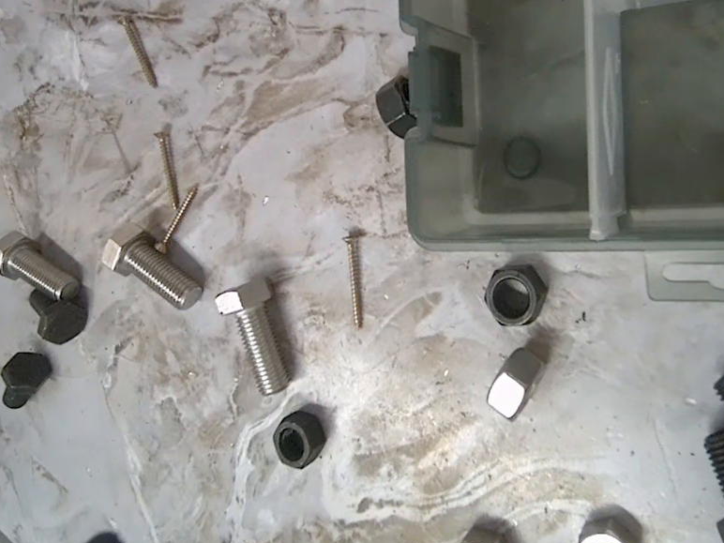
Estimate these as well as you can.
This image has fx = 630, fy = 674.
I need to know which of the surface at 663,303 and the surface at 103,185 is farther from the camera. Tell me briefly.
Probably the surface at 103,185.
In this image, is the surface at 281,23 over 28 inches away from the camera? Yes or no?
No
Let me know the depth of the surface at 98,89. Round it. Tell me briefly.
About 14 inches.
